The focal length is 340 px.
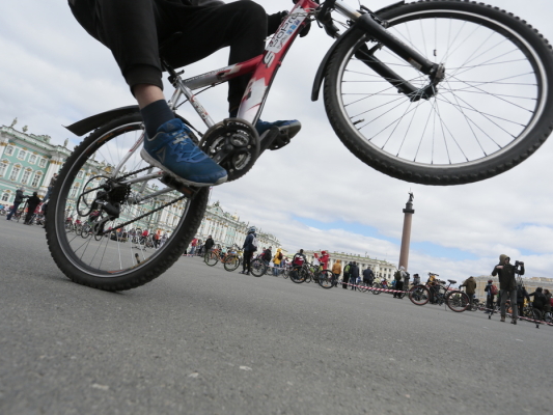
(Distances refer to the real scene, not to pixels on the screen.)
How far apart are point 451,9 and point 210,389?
1963mm

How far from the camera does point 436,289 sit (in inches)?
532

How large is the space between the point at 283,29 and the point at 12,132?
67696 millimetres

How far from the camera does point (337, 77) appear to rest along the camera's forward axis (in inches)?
69.6

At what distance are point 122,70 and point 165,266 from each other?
2.86 ft

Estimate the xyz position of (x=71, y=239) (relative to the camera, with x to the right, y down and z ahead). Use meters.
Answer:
(-1.16, 0.18, 1.91)

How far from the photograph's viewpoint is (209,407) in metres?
0.58

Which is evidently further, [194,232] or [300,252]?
[300,252]

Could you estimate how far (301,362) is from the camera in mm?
964

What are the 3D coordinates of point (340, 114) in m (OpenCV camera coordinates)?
(0.32, -0.47, 1.73)

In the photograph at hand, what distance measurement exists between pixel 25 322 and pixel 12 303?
0.20 m

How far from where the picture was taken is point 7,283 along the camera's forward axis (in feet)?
4.00

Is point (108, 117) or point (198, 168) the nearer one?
point (198, 168)

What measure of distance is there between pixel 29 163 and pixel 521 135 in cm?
6933

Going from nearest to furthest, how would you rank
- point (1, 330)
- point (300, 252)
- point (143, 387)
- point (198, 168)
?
point (143, 387) → point (1, 330) → point (198, 168) → point (300, 252)

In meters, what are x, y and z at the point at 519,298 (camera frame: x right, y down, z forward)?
(8.96, 3.36, 12.85)

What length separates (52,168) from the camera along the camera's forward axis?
5682 centimetres

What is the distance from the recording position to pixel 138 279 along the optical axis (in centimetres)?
160

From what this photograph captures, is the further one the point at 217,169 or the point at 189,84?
the point at 189,84

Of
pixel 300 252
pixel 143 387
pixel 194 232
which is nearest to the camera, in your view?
pixel 143 387

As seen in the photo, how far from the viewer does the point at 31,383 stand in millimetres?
527

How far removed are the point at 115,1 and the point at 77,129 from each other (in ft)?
3.26

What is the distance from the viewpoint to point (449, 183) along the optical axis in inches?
62.1
